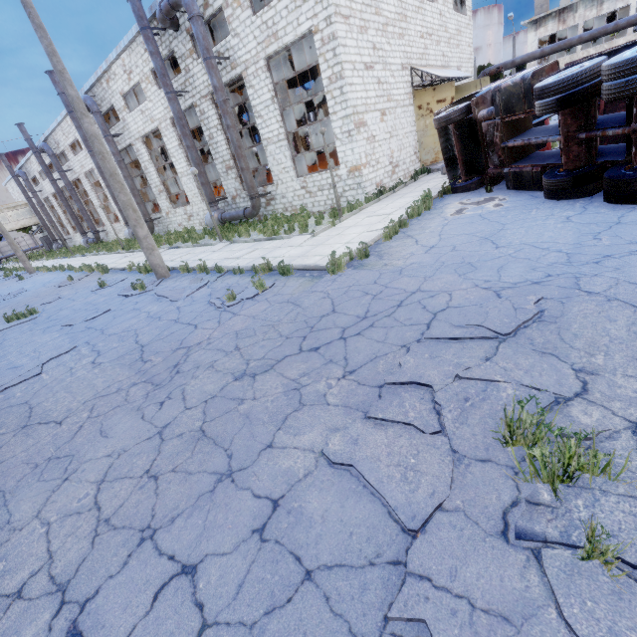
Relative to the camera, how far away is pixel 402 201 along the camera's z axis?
13180mm

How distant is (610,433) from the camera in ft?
8.16

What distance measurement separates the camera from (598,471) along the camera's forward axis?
2252 mm

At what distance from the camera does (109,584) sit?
244 centimetres

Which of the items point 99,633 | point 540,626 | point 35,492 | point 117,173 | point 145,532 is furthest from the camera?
point 117,173

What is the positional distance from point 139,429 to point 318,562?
2.96m

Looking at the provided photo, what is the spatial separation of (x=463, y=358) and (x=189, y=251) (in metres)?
15.2

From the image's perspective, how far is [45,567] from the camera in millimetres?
2705

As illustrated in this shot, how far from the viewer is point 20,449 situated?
4359 mm

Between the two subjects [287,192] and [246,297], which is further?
[287,192]

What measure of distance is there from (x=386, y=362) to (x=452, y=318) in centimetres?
127

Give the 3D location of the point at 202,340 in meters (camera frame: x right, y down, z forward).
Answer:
(-2.18, 0.42, 5.99)

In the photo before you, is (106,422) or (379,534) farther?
(106,422)

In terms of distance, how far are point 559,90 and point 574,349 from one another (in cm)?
666

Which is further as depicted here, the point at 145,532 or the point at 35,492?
the point at 35,492

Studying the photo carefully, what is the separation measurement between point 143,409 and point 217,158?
61.8 feet

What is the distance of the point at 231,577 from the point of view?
2270mm

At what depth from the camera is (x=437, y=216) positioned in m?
9.63

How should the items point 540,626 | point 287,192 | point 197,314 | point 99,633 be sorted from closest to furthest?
point 540,626 < point 99,633 < point 197,314 < point 287,192

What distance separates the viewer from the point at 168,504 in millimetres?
2957

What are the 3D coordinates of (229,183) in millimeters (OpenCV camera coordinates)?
(-5537, -8383, 19797)

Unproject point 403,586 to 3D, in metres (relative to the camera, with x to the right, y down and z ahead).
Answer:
(0.51, 1.59, 1.89)

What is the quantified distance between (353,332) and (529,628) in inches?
139
